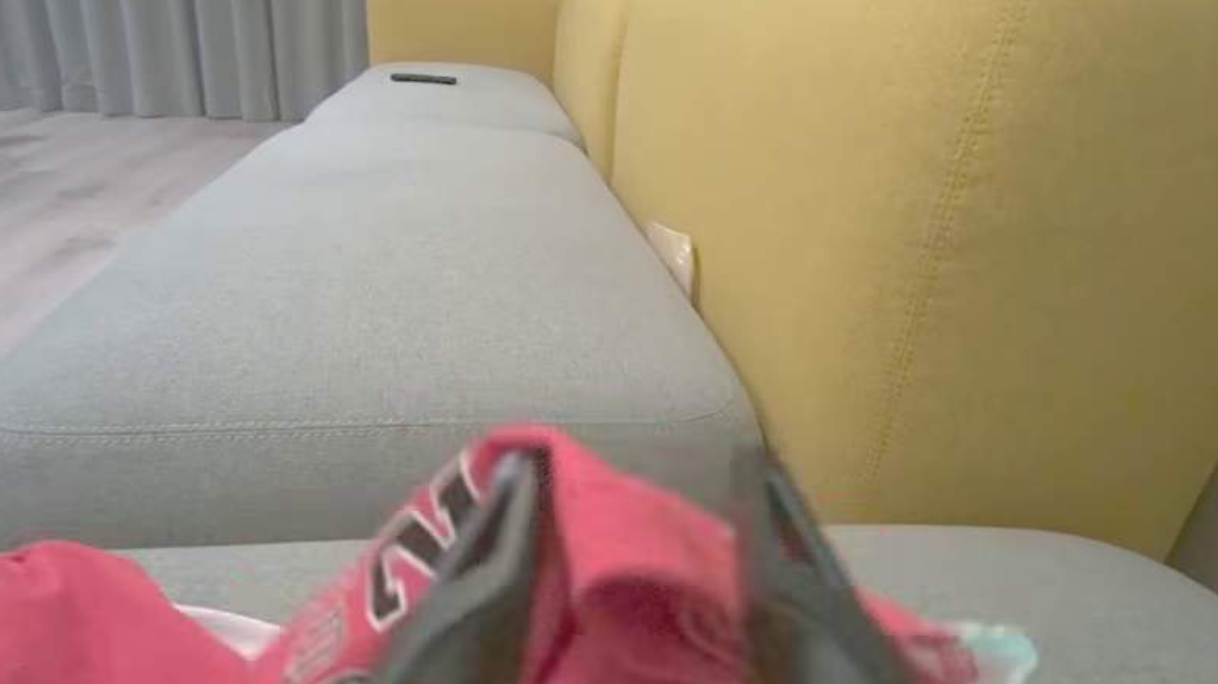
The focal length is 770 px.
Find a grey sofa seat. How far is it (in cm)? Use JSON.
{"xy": [403, 291], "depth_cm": 61.6}
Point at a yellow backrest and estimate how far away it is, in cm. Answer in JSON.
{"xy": [993, 111], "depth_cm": 42.0}
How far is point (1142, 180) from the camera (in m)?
0.431
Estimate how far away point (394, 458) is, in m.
0.501
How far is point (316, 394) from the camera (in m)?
0.506
